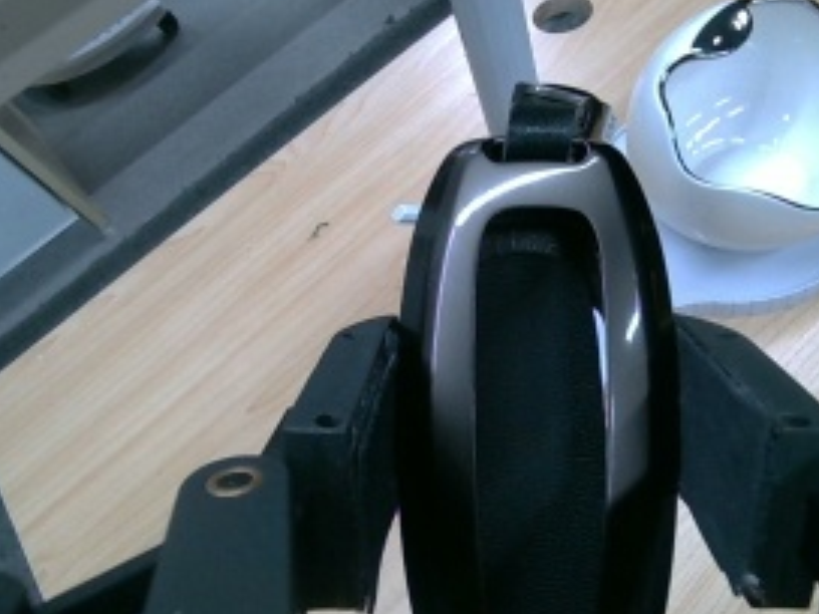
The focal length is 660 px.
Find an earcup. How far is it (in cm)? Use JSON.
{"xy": [537, 407], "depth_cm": 9.5}
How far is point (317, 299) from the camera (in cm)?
45.1
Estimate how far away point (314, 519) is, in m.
0.076
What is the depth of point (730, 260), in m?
0.377
